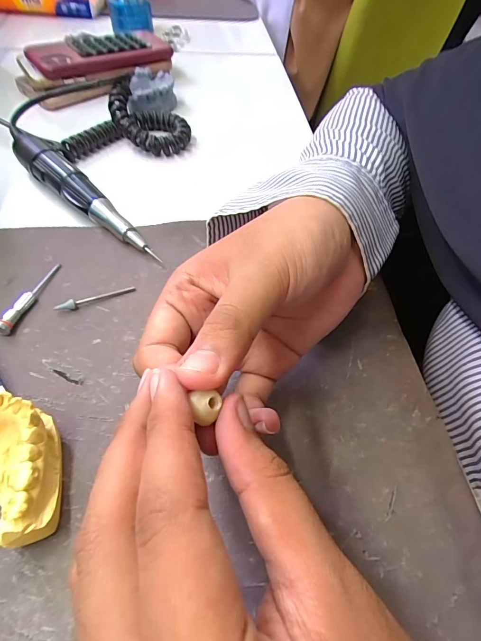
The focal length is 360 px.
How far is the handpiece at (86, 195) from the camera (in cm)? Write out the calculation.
Edge pixels: (29, 133), (160, 264)
Physical size ≈ 14.3 cm
Size in pixels = sqrt((160 - 29)^2 + (264 - 133)^2) = 185 px
Depth = focal length * physical size / size in pixels = 360 * 14.3 / 185 = 27.8 cm
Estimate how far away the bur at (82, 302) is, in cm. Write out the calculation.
Edge pixels: (53, 308), (134, 291)
Physical size ≈ 5.2 cm
Size in pixels = sqrt((134 - 53)^2 + (308 - 291)^2) = 83 px
Depth = focal length * physical size / size in pixels = 360 * 5.2 / 83 = 22.6 cm
